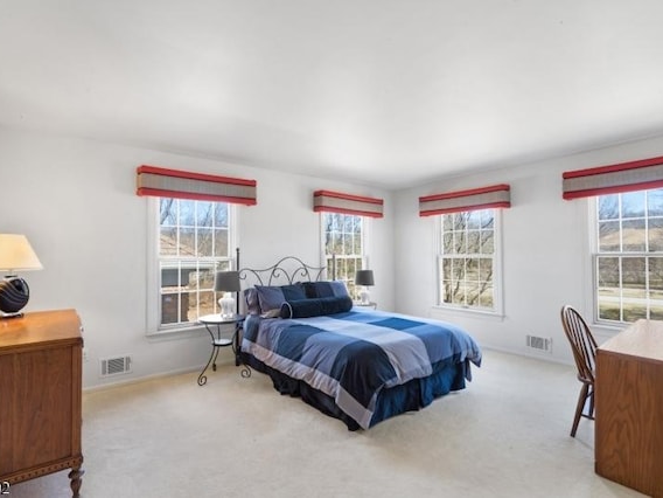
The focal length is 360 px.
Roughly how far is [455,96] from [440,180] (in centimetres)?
280

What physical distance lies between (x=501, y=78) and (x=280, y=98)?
1.50 meters

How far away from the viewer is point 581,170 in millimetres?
3986

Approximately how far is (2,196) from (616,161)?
586 cm

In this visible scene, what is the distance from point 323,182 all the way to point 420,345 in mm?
2928

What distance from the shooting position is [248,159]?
4148mm

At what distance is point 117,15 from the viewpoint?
5.46 ft

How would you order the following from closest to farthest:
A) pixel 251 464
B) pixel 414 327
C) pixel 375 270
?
pixel 251 464, pixel 414 327, pixel 375 270

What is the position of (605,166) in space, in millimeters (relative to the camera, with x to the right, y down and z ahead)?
(2827, -853, 3790)

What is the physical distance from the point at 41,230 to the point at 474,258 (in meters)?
4.99

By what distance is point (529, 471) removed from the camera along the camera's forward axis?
6.87 ft

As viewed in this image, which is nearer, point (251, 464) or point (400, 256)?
point (251, 464)

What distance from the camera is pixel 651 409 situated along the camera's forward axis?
1.93 metres

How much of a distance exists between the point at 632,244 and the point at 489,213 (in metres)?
1.53

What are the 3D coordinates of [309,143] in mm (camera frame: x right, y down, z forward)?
(-224, -1070, 3602)

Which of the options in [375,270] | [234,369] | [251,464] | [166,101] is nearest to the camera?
[251,464]

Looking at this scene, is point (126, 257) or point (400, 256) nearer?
point (126, 257)

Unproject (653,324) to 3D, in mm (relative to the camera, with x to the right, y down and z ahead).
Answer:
(2493, 584, 2857)

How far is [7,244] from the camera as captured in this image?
2.35 m

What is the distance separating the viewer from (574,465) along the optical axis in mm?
2152

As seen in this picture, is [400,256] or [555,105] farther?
[400,256]

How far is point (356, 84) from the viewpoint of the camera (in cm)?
241

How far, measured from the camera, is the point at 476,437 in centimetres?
247
